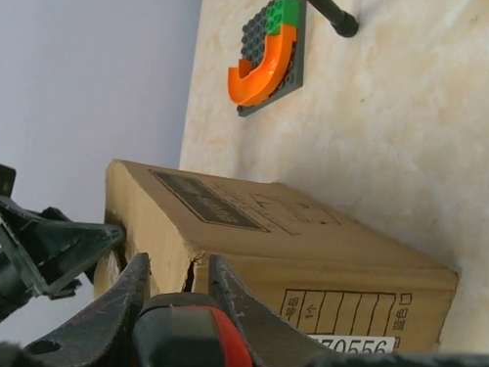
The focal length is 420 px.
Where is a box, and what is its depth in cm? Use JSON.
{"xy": [361, 291], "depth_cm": 24.7}
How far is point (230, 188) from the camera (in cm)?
38.5
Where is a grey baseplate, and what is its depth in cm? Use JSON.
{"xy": [254, 29], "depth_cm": 53.9}
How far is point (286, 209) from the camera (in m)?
0.341
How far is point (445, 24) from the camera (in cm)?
29.5
